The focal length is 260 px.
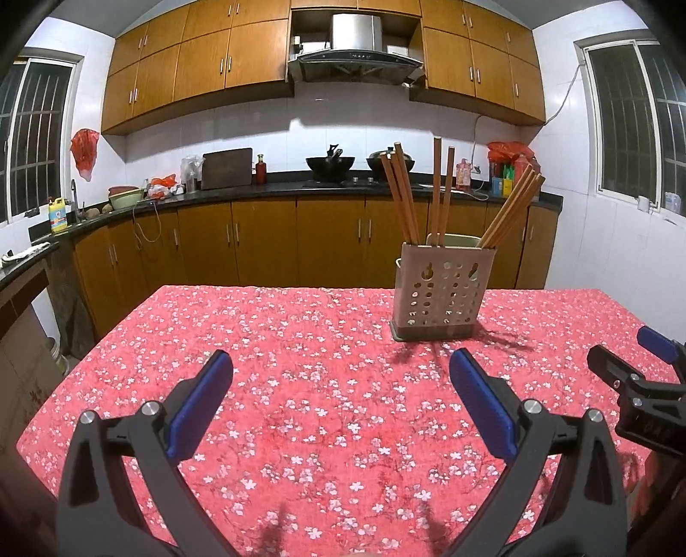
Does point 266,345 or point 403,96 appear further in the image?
point 403,96

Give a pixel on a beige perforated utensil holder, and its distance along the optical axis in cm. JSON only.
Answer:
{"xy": [443, 291], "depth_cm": 33.0}

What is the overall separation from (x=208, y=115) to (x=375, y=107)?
1301 mm

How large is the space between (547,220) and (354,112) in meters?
1.638

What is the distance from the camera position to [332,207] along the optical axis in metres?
1.388

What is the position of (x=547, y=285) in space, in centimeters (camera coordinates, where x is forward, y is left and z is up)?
(165.1, -165.1, -4.7)

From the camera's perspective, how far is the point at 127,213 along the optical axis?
1.231 meters

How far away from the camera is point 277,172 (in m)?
1.792

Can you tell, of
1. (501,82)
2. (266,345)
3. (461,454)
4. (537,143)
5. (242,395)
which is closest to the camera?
(461,454)

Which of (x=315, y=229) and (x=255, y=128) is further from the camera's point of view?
(x=255, y=128)

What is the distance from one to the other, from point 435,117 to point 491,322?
1923mm

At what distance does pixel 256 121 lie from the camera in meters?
1.641

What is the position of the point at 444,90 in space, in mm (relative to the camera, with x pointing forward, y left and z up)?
(1315, -676, 1251)

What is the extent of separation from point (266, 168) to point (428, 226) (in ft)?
4.002

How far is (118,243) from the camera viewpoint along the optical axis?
116.4 centimetres

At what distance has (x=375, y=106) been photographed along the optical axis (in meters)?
1.648

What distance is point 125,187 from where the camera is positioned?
1490mm

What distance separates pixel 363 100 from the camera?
5.339 ft

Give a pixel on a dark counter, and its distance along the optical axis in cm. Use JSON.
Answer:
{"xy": [257, 188], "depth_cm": 145.6}

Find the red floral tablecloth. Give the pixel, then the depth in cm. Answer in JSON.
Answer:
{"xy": [299, 385], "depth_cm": 27.8}
